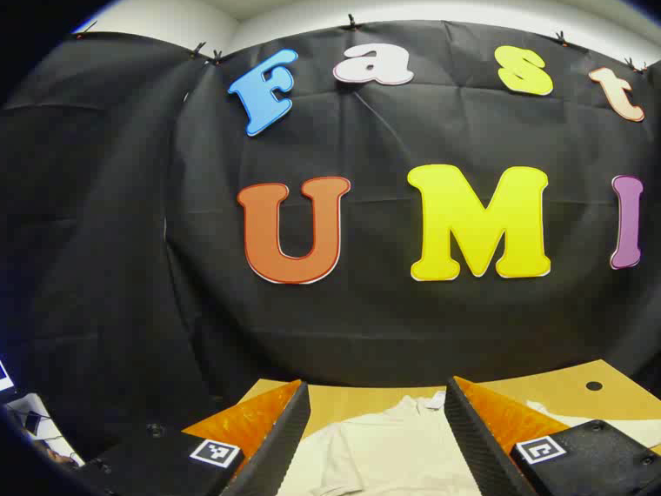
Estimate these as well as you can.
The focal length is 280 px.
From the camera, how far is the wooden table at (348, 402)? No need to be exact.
58 centimeters.
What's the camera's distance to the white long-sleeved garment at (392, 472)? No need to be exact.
30 centimeters.
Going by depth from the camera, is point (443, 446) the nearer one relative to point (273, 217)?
Yes.
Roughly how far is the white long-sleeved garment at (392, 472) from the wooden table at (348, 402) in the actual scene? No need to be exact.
28 centimeters.
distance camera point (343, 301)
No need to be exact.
65 centimeters.
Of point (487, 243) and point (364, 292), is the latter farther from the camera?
Yes.
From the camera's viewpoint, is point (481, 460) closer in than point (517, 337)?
Yes.
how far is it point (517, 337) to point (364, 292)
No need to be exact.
41 centimeters.
